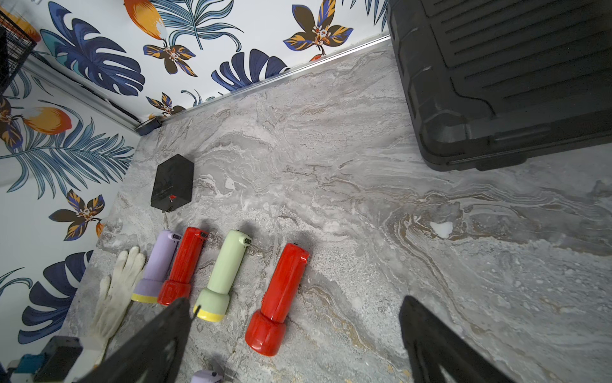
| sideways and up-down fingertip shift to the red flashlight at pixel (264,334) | left by 3.9 centimeters / down by 16.8 centimeters |
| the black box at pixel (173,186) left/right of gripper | left |
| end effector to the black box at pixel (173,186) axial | 33.2 centimeters |
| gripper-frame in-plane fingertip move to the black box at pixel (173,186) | left by 25.8 centimeters / down by 10.8 centimeters |
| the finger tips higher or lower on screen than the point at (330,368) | higher |
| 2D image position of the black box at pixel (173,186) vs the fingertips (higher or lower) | higher |
